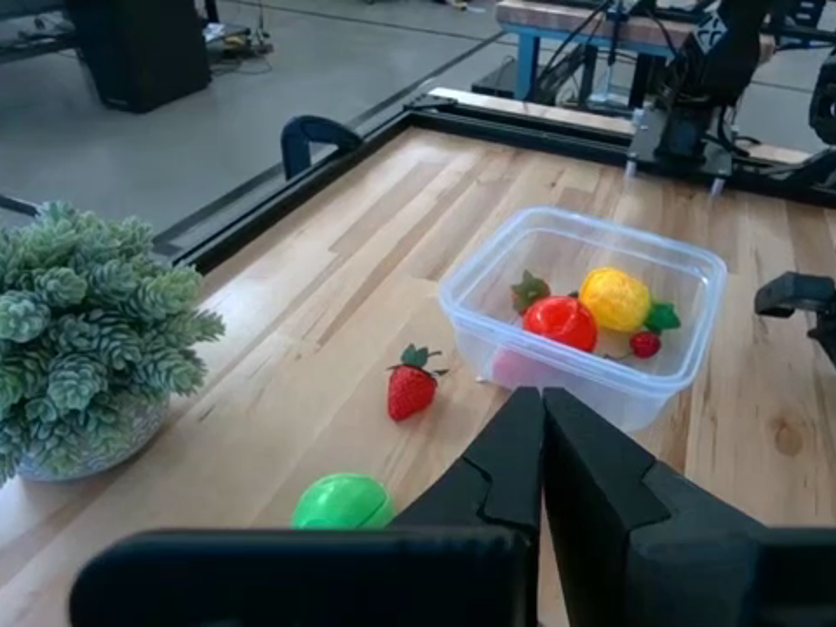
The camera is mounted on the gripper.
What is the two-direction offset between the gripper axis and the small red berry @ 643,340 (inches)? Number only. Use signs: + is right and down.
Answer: [3.8, 4.1]
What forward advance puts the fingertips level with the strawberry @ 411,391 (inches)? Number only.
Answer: 9.1
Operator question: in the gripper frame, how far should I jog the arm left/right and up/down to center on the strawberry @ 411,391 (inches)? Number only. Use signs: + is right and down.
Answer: [-2.7, 4.4]
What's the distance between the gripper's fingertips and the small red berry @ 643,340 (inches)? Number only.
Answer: 13.0
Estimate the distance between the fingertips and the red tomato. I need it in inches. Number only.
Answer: 11.2
